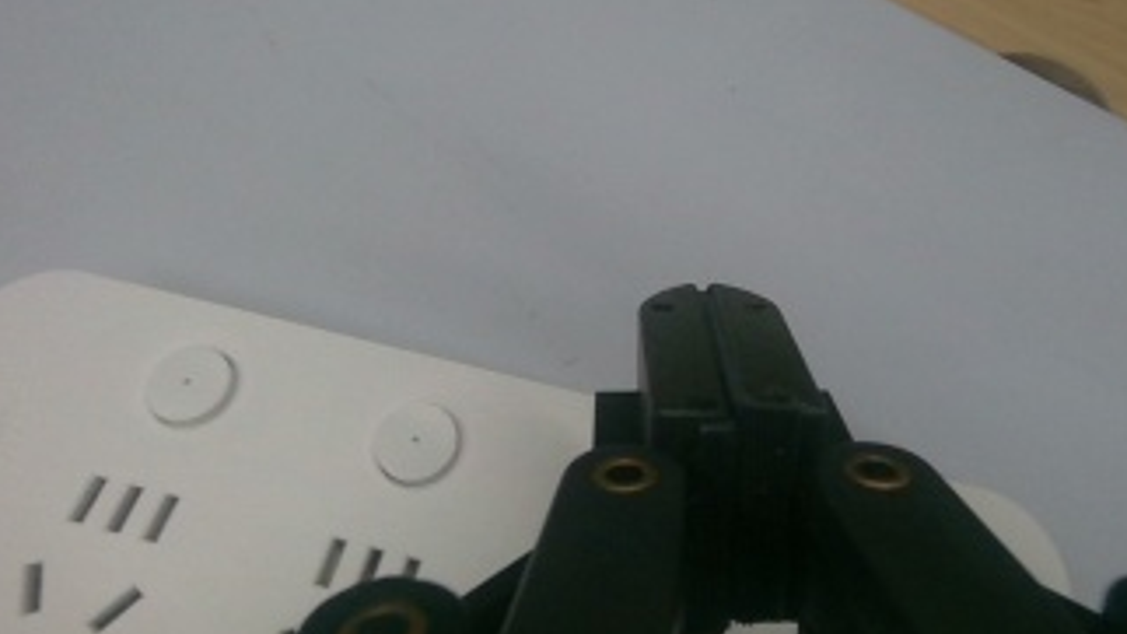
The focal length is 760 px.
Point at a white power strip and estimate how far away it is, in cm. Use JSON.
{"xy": [169, 460], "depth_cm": 12.6}
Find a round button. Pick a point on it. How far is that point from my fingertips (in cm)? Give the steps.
Where the fingertips would meet: at (678, 359), depth: about 11.2 cm
Round button: at (194, 380), depth: about 13.2 cm
Ahead = object depth - fingertip depth = 13.2 - 11.2 = 2.0 cm
Right of the fingertips: about -8.3 cm
Down from the fingertips: about 0.5 cm
Straight-line distance = sqrt(ahead^2 + right^2 + down^2) = sqrt(2.0^2 + (-8.3)^2 + 0.5^2) = 8.6 cm
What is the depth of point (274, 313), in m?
0.174
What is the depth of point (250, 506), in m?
0.124
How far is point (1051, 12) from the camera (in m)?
0.260
